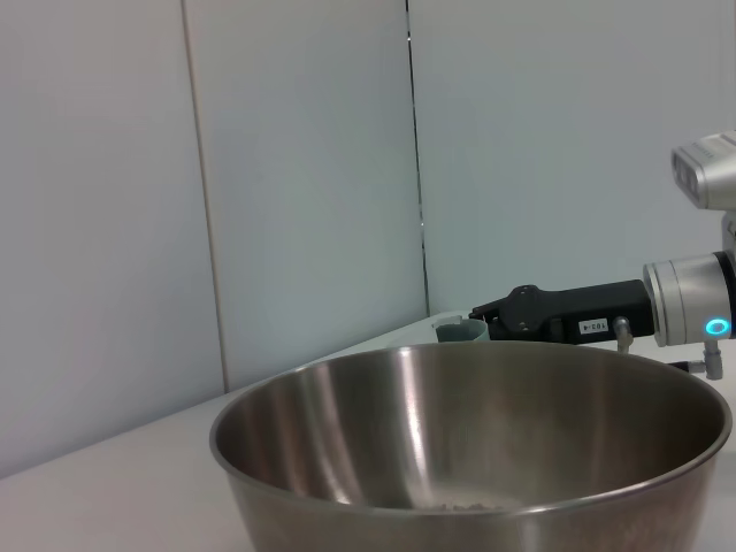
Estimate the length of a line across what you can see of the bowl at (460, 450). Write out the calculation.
Real size ≈ 18.6 cm
Edge pixels: (211, 446), (722, 446)
Size in pixels = 722 - 211 = 511 px
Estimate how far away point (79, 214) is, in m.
0.556
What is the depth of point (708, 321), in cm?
46.3
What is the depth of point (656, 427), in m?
0.315
